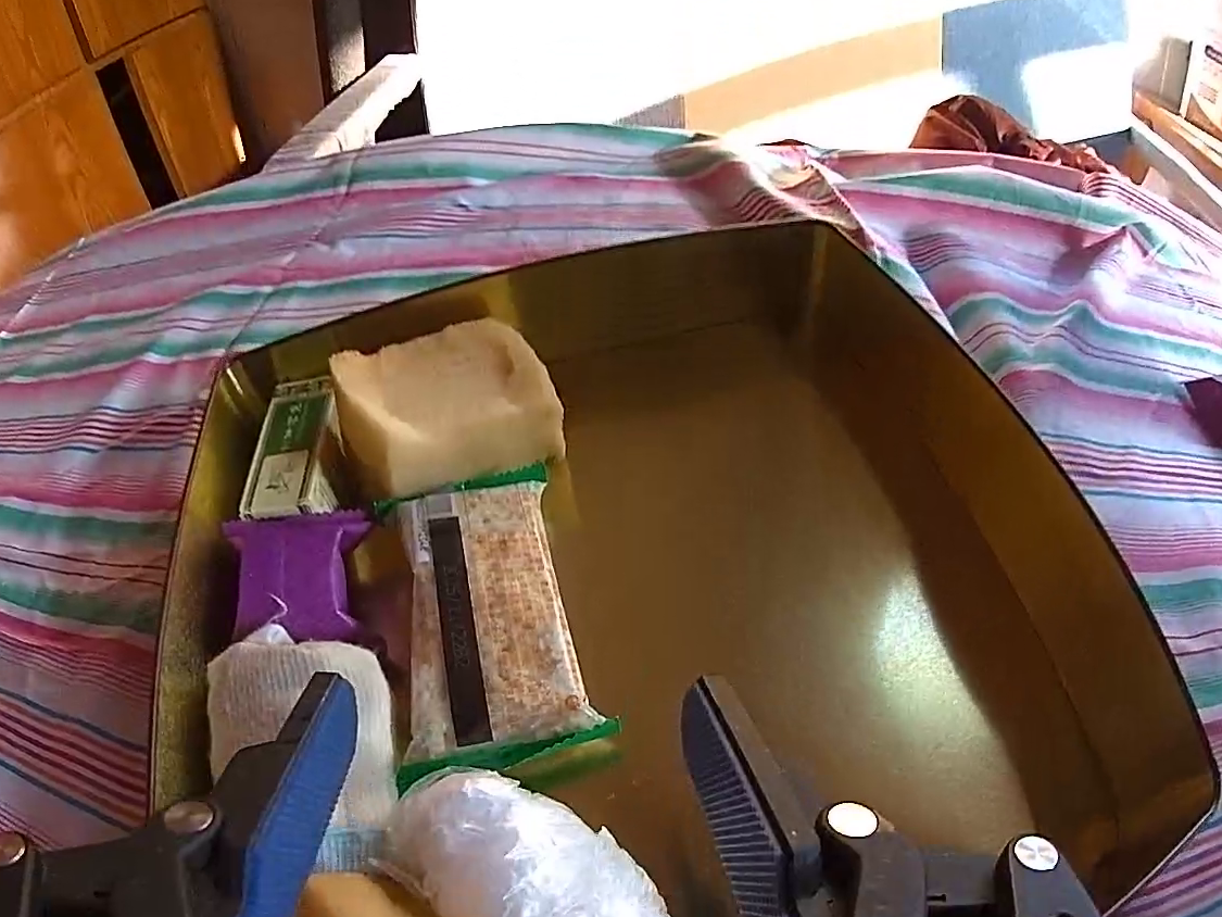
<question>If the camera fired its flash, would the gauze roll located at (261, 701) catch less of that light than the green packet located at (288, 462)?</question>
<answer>No</answer>
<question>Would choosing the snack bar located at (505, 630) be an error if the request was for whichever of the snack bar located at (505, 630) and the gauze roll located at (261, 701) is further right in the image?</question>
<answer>No</answer>
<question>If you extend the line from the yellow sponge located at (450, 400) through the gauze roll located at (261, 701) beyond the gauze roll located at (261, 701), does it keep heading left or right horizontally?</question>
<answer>Left</answer>
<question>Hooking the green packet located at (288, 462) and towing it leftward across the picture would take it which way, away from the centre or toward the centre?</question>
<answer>Away from the centre</answer>
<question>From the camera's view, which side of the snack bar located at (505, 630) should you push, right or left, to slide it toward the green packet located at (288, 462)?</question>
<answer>Right</answer>
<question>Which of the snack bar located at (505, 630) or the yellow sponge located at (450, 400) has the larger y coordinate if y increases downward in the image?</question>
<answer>The snack bar</answer>
